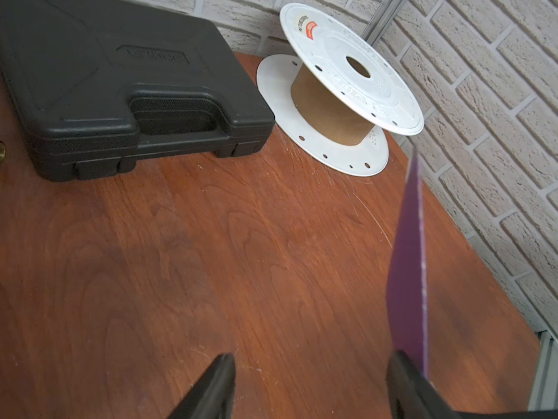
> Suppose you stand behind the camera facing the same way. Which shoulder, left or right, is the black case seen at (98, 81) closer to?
left
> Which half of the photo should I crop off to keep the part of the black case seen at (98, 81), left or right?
right
